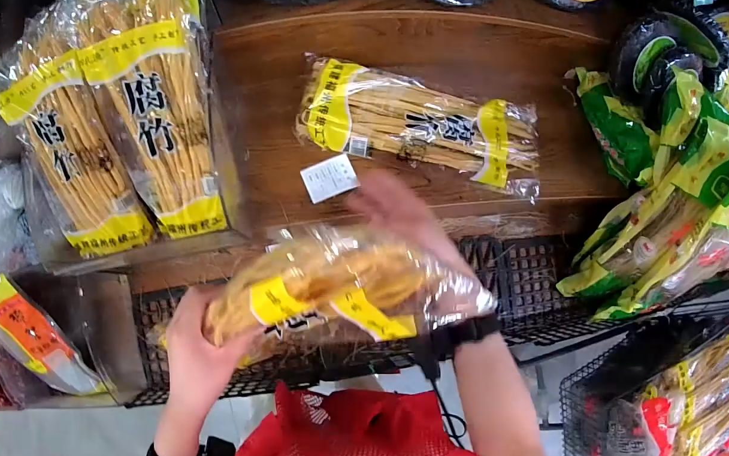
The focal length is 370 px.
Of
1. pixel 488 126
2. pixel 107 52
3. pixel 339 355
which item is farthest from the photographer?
pixel 339 355

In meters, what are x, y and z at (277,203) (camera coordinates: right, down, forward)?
(-0.130, -0.038, 0.546)

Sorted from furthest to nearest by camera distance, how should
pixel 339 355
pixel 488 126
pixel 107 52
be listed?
pixel 339 355, pixel 488 126, pixel 107 52

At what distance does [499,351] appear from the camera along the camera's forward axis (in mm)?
340

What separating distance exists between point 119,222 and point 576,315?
0.890m

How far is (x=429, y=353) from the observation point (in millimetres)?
357

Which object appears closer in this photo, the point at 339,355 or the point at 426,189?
the point at 426,189

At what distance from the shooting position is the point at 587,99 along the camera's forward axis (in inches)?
23.26

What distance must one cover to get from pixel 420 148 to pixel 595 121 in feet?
1.128

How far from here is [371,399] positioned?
508mm

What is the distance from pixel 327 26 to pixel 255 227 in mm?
317

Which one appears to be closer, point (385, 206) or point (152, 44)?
point (152, 44)

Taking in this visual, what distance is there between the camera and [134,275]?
2.113 ft

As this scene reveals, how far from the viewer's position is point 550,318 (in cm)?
69.9

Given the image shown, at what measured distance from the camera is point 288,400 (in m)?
0.489

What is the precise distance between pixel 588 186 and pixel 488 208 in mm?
209

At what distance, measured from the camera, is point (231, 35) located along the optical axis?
0.429m

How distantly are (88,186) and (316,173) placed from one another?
33.0 centimetres

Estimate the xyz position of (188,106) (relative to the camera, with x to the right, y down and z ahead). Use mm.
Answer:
(-194, -146, 370)

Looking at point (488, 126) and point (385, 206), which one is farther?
point (488, 126)

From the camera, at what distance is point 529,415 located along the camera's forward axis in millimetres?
304

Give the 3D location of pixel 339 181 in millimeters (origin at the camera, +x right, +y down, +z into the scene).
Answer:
(-37, -69, 549)

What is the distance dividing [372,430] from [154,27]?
544 mm
